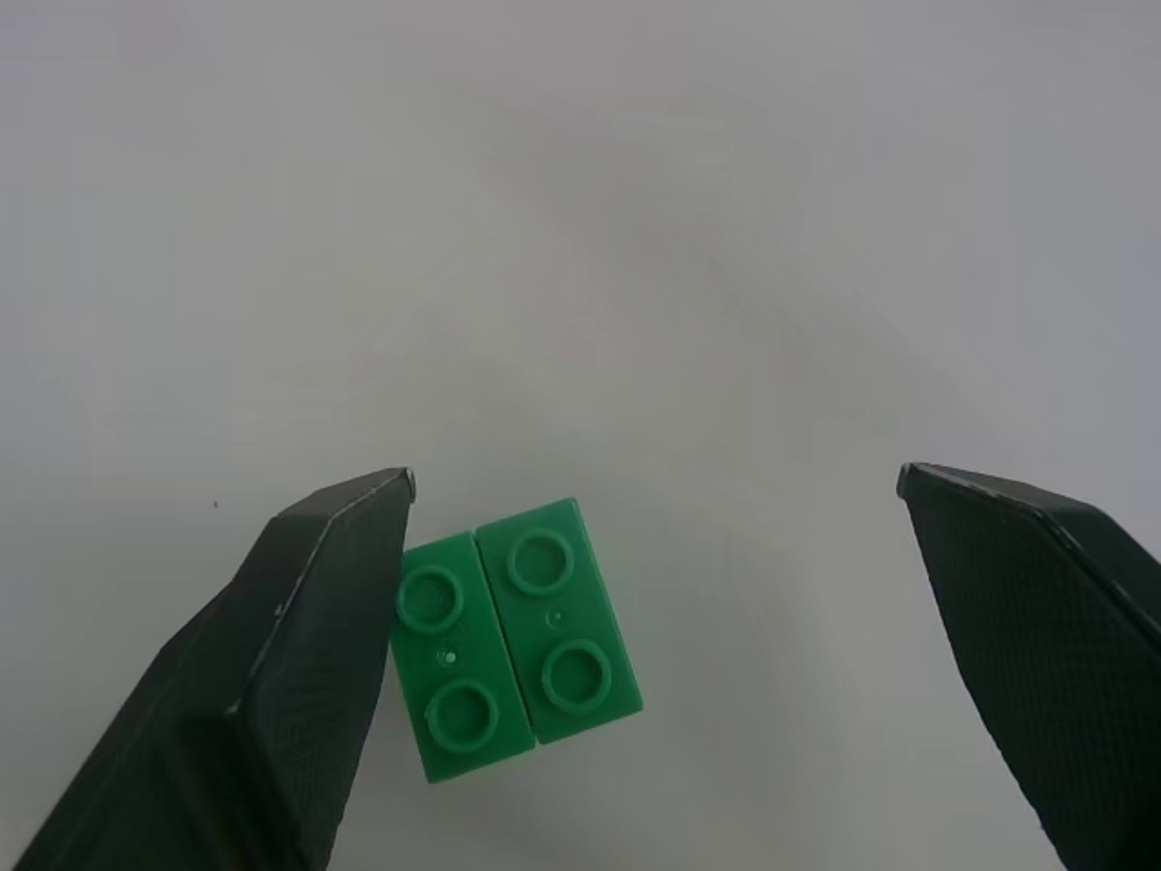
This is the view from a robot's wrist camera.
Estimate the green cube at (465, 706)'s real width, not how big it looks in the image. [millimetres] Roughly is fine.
15mm
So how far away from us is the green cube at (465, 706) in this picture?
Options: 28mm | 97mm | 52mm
97mm
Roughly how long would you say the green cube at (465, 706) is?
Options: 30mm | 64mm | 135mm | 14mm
30mm
